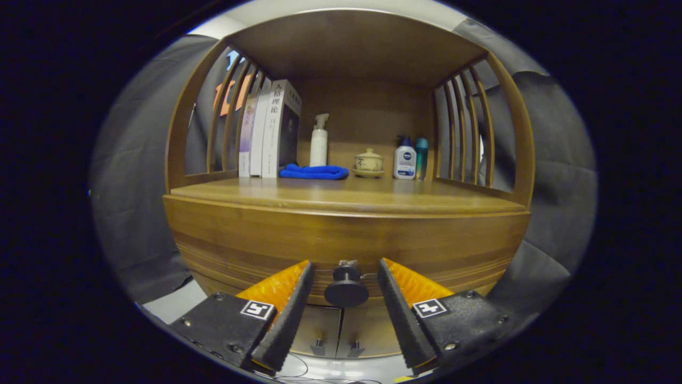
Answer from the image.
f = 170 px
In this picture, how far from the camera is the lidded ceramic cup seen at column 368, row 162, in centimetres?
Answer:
41.0
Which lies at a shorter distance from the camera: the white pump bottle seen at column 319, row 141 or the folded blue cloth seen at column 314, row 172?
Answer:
folded blue cloth
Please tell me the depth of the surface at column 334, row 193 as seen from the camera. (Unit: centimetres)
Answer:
20.0
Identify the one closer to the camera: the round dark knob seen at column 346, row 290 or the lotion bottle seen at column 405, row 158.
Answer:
round dark knob
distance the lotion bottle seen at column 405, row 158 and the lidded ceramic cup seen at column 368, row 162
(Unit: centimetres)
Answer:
11.0
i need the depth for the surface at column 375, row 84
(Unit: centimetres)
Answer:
43.4
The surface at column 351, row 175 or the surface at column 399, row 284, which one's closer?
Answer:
surface at column 399, row 284
